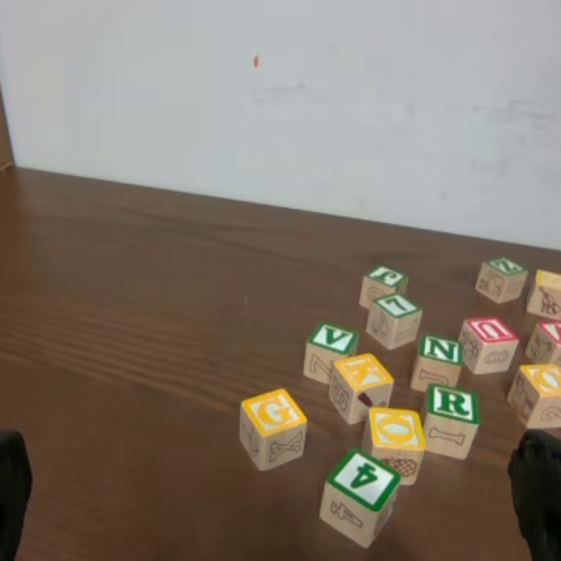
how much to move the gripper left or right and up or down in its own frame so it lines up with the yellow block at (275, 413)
Right 0.005 metres and down 0.126 metres.
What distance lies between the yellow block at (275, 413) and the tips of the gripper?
About 0.203 metres.
